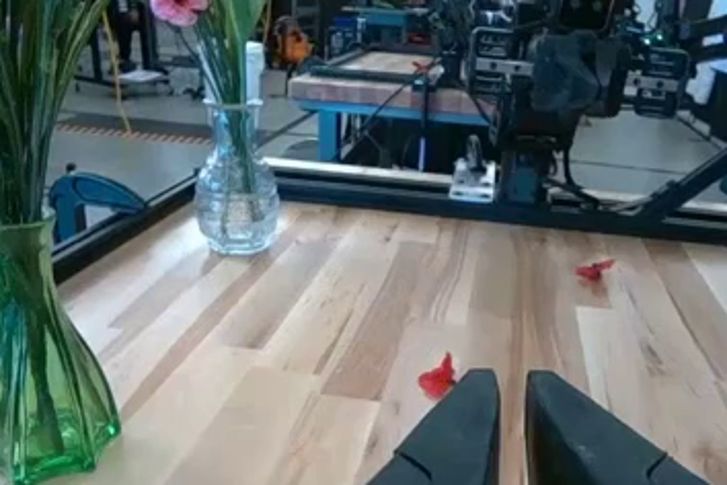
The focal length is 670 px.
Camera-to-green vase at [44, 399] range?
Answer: 0.314 m
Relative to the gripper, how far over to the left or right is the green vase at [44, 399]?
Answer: left 0.207 m
